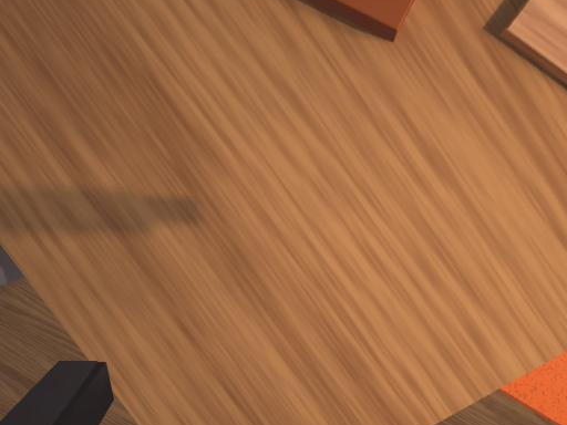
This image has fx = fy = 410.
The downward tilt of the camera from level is 79 degrees.
